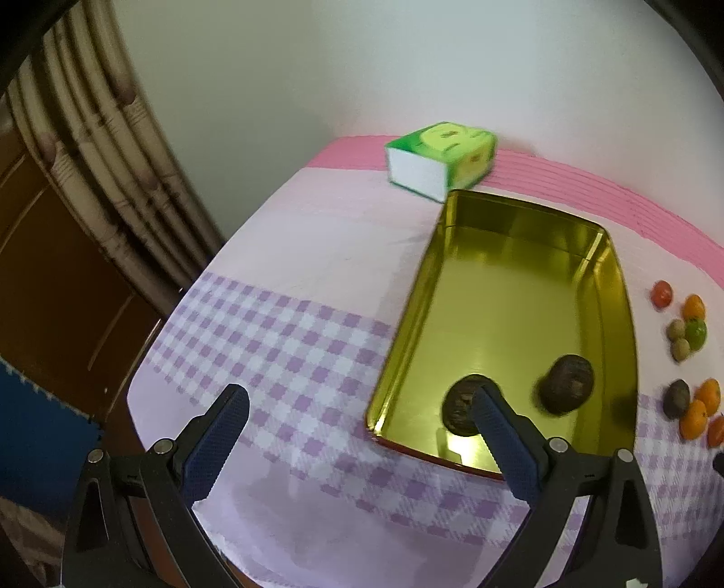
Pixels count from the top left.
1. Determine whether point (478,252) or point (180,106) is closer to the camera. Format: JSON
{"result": "point (478,252)"}
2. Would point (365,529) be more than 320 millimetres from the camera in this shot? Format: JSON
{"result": false}
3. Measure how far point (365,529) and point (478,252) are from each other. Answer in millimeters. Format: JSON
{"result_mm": 258}
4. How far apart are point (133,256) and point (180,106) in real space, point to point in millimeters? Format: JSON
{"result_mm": 523}
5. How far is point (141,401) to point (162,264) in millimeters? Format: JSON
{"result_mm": 815}
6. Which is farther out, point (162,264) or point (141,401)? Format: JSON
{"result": "point (162,264)"}
